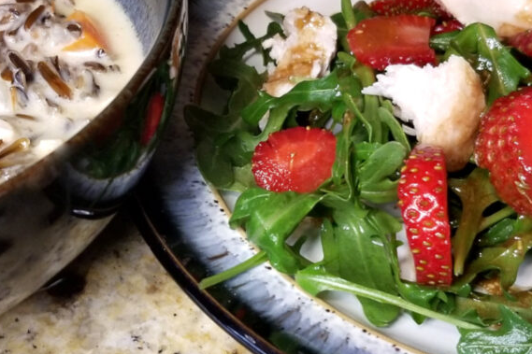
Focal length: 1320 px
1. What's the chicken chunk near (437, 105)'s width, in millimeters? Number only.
24
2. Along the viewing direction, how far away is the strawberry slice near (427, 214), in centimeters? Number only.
26.3
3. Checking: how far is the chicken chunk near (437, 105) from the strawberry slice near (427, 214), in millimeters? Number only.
27
